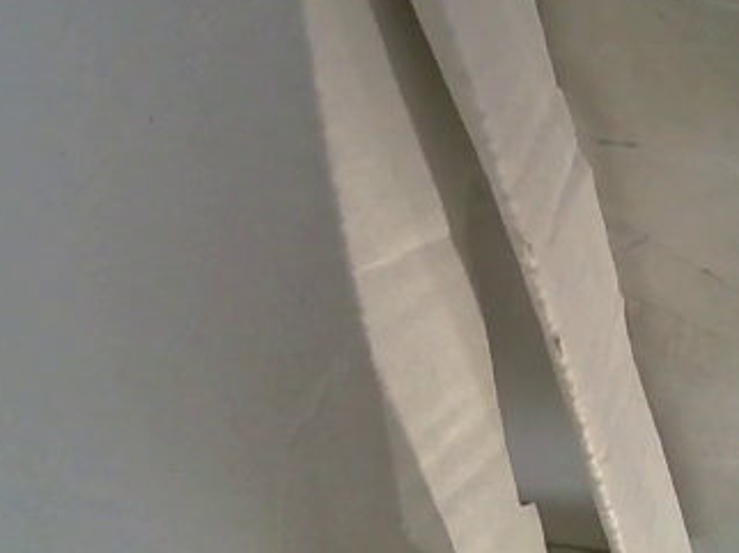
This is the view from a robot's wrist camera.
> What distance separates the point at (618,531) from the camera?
Somewhere near 11.3 cm.
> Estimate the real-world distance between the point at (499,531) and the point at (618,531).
About 2.1 cm, straight-line.
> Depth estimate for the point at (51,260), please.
Close to 11.4 cm.
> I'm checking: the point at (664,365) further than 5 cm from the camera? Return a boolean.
True
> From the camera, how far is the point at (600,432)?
Approximately 11.0 cm.
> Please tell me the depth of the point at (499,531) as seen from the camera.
10.0 cm or so.
